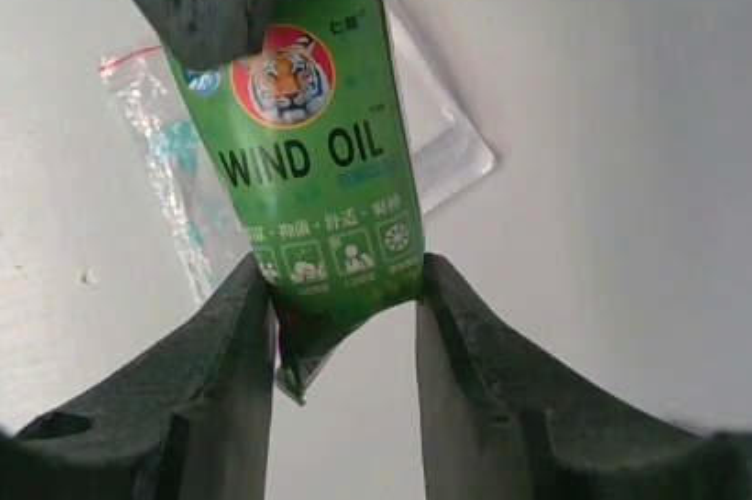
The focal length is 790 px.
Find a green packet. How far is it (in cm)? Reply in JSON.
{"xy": [294, 108], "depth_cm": 11.3}
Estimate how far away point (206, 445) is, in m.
0.066
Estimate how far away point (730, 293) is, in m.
0.346
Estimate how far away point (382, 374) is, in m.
0.336
